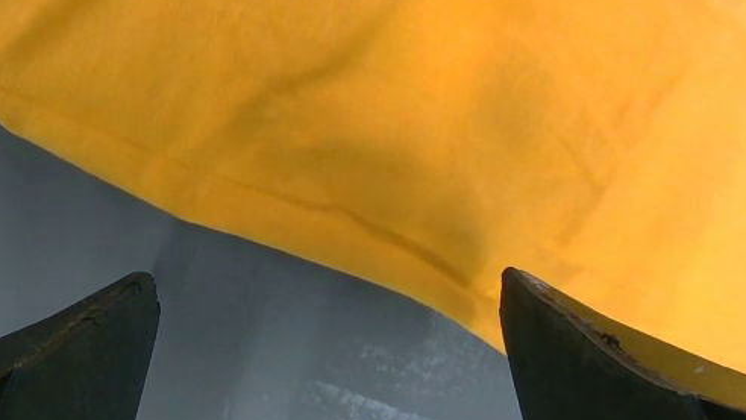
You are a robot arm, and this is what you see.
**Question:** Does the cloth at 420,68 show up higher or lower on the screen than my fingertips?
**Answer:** higher

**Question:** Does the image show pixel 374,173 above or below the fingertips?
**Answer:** above

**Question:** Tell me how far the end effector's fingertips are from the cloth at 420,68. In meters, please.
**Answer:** 0.063

